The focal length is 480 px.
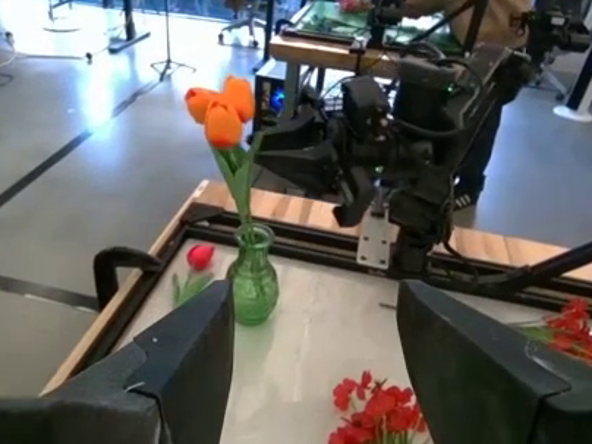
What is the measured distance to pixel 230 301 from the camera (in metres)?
0.105

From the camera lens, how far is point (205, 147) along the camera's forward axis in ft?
9.350

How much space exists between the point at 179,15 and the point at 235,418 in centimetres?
481.4

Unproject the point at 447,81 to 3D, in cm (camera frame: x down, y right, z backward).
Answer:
(-14.5, 15.6, -49.6)

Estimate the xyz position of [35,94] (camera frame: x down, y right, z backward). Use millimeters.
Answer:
(-909, -1855, -3277)

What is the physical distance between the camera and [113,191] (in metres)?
2.361

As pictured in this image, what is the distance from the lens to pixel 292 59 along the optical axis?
1.874 meters

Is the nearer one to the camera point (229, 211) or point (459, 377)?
point (459, 377)

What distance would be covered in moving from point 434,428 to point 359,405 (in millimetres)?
483

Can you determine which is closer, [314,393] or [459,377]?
[459,377]

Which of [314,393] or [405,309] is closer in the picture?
[405,309]

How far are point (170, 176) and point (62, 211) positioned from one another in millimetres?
587

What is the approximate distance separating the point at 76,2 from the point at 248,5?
179.5 centimetres

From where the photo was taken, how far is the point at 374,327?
2.165ft

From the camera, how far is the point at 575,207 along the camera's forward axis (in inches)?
107.48

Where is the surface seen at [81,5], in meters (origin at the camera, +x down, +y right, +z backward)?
(-2.183, -2.161, -4.642)

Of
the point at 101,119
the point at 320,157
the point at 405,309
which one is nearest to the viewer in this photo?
the point at 405,309

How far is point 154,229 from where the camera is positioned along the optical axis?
2135 mm

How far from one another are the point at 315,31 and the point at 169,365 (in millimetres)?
2091

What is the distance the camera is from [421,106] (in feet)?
1.678

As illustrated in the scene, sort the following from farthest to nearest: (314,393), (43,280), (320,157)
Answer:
1. (43,280)
2. (314,393)
3. (320,157)

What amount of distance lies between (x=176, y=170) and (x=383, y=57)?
1.285 meters

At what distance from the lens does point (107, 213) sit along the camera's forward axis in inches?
86.63
